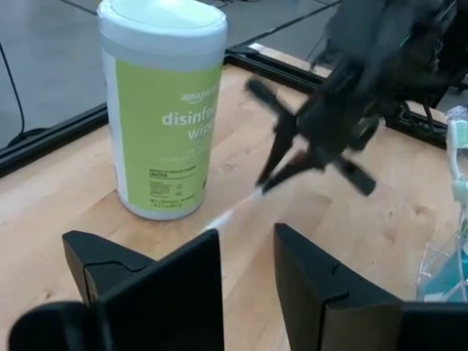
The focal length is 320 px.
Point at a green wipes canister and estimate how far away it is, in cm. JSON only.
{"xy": [162, 34], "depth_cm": 22.9}
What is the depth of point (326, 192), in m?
0.462
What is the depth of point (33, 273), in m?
0.301
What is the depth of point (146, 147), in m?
0.299
